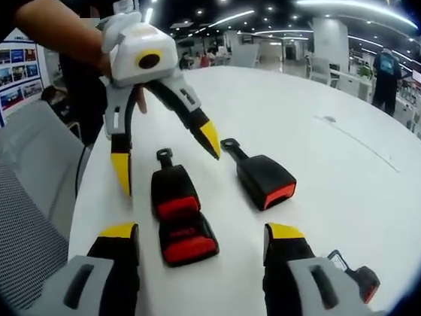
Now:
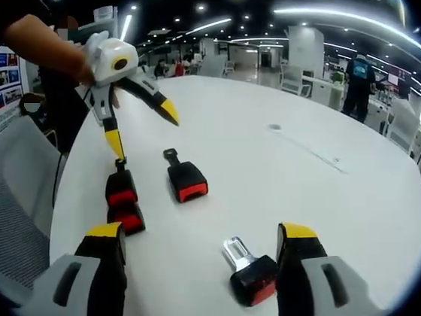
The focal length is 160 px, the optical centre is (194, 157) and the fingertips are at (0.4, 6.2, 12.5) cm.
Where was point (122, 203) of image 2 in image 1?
[180, 215]
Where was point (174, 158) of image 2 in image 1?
[236, 150]
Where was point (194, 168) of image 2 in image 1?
[275, 164]
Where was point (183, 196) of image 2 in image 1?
[268, 202]
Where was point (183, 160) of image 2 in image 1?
[253, 154]
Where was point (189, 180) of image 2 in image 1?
[274, 180]
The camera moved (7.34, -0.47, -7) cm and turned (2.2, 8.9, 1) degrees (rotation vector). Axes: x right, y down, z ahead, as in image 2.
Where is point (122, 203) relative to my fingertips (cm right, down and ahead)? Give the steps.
Match in image 1: (180, 215)
Lens distortion: too large to triangulate
Depth by eye: about 21.3 cm
Right of the camera: about -10.8 cm
Down from the camera: about 6.8 cm
Offset = (right, down, depth) - fingertips = (-10.8, 6.8, 21.3) - (0.4, 6.2, 12.5) = (-11.2, 0.6, 8.8) cm
If I closed now, would that point be between the fingertips? no
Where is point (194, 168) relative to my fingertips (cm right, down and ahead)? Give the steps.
Match in image 1: (275, 164)
Lens distortion: too large to triangulate
Depth by eye: about 26.2 cm
Right of the camera = (x - centre x) * depth / focal length = (194 - 194) * 26.2 / 160 = 0.0 cm
Down from the camera = (y - centre y) * depth / focal length = (168 - 157) * 26.2 / 160 = 1.8 cm
Offset = (right, down, depth) - fingertips = (0.0, 1.8, 26.2) - (0.4, 6.2, 12.5) = (-0.4, -4.4, 13.7) cm
If I closed now, would that point be between the fingertips? no
